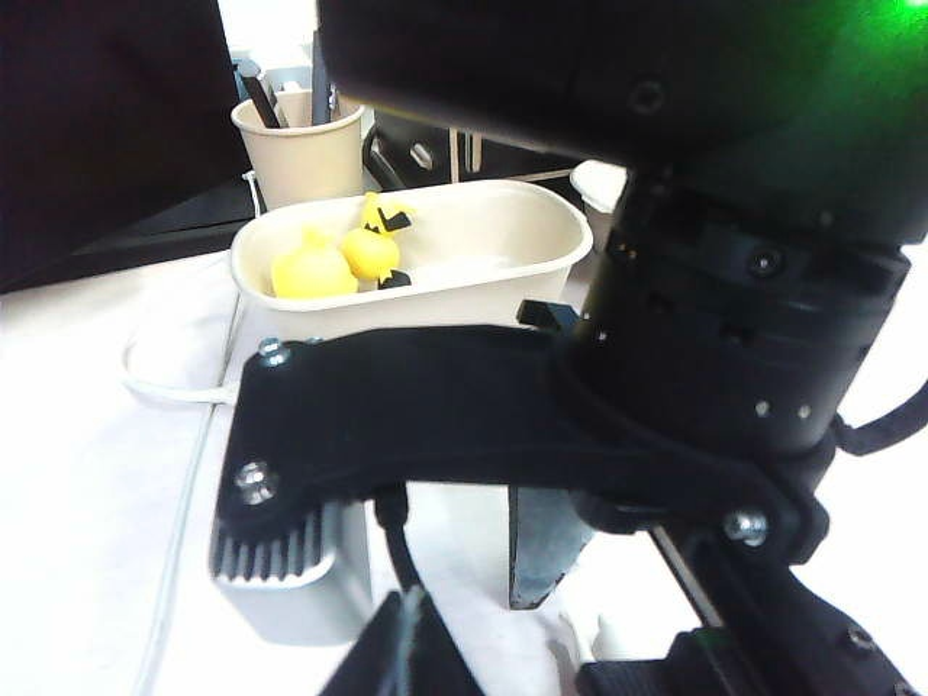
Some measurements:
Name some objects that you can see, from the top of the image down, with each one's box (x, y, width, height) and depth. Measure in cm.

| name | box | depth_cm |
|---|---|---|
| black monitor | [0, 0, 249, 291] | 33.3 |
| black pen | [238, 59, 43, 70] | 32.5 |
| beige cup | [232, 90, 132, 119] | 36.4 |
| white plastic object | [570, 160, 56, 92] | 41.1 |
| white plastic object | [231, 180, 361, 159] | 40.5 |
| yellow toy | [341, 193, 71, 94] | 35.4 |
| yellow toy | [271, 228, 87, 71] | 32.2 |
| white cable | [132, 293, 109, 403] | 22.1 |

